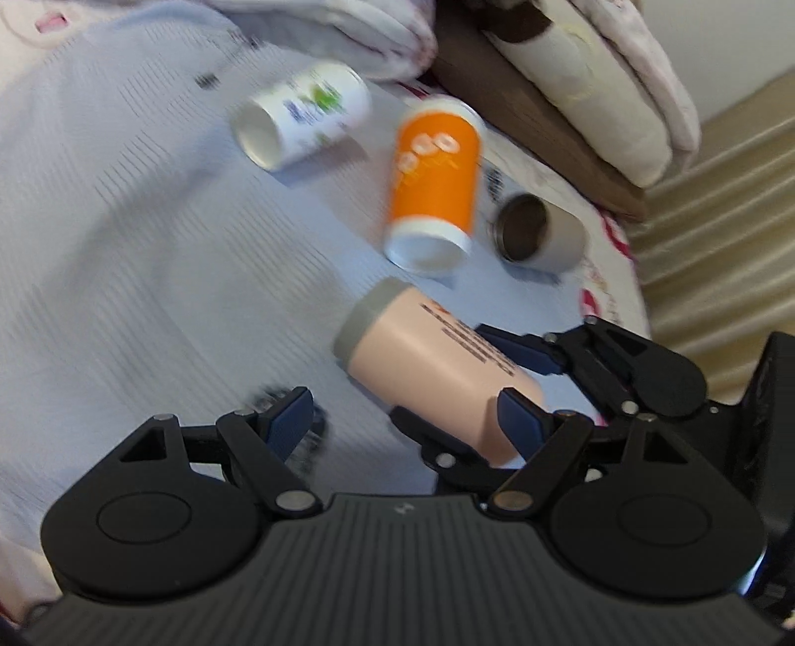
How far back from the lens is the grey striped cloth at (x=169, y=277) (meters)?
0.178m.
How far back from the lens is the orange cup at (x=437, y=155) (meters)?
0.263m.
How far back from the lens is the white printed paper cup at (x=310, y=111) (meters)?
0.218m.
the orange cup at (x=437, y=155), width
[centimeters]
6.4cm.
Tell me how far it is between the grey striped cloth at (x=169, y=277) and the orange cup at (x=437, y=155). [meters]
0.203m.
